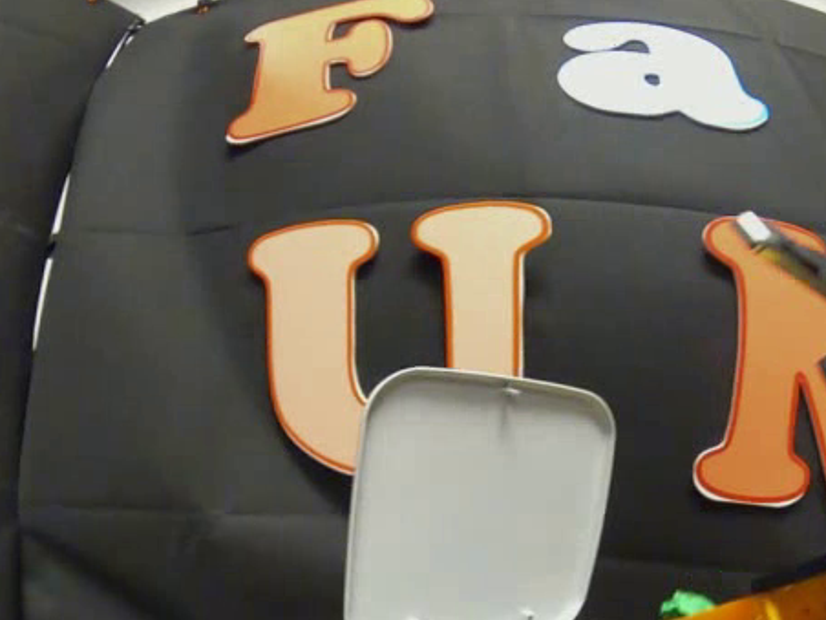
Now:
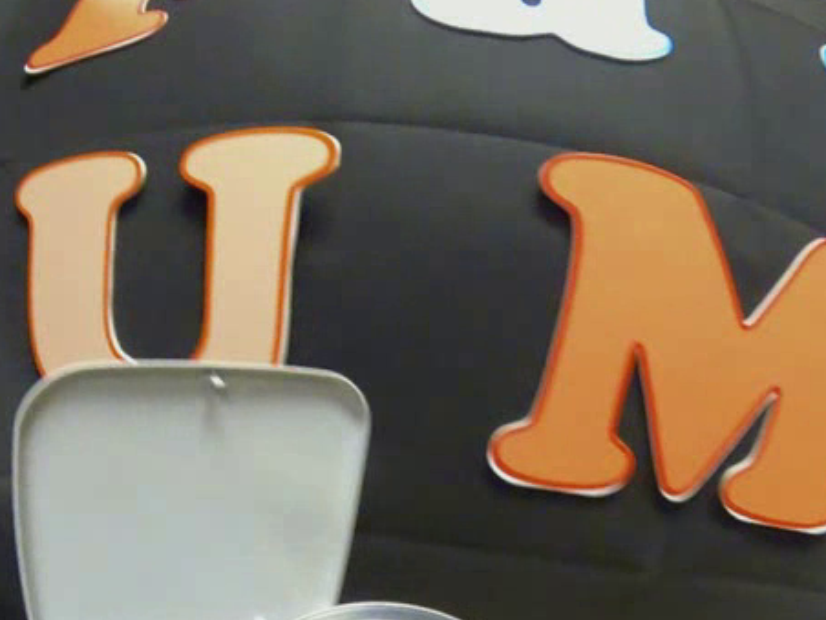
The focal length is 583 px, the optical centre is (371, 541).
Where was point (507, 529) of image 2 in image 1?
[712, 542]
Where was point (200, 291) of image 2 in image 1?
[441, 346]
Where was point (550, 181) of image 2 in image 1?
[712, 242]
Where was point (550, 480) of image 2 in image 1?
[745, 495]
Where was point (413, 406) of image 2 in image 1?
[632, 437]
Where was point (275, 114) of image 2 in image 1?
[484, 190]
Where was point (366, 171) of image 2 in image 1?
[568, 238]
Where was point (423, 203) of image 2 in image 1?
[618, 266]
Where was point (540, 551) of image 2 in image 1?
[742, 562]
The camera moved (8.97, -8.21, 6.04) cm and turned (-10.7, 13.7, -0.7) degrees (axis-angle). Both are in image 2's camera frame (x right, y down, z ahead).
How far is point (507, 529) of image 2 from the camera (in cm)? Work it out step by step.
Same point in image 1: (712, 542)
Lens distortion: too large to triangulate
Depth ≈ 49.6 cm
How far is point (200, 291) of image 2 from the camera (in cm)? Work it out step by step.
Same point in image 1: (441, 346)
Lens distortion: too large to triangulate
Depth ≈ 44.8 cm
